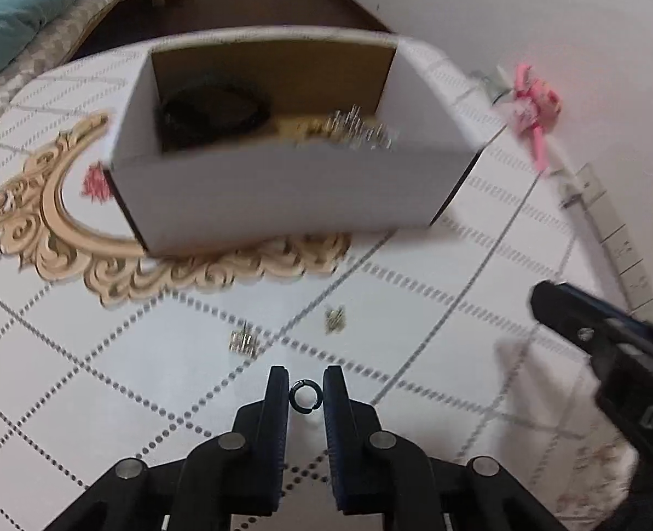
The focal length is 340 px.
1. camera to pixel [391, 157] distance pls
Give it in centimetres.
Roughly 14.9 cm.
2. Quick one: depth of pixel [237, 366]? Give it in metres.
Roughly 0.154 m.
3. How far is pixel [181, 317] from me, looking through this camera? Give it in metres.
Roughly 0.160 m.
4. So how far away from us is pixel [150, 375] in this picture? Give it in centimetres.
Roughly 14.3 cm.
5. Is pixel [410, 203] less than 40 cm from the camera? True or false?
True.
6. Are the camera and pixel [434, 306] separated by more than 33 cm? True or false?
False.
